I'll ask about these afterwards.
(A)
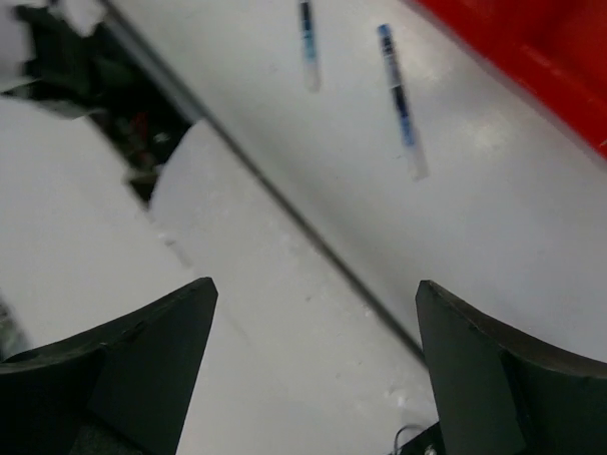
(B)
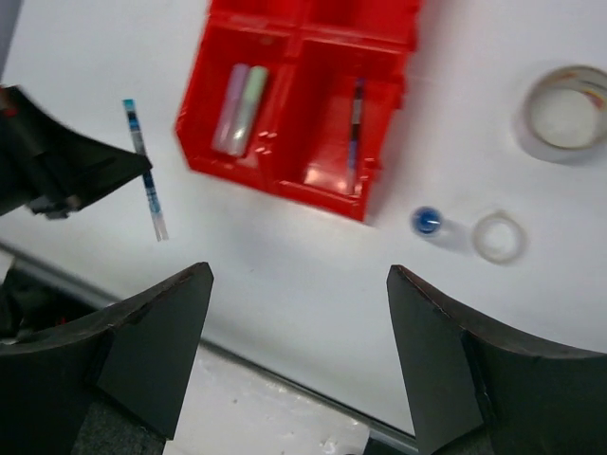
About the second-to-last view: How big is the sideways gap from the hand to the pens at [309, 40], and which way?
left: 1.6 cm
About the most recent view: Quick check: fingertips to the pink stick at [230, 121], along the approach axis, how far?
33.5 cm
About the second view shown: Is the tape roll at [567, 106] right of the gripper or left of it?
right
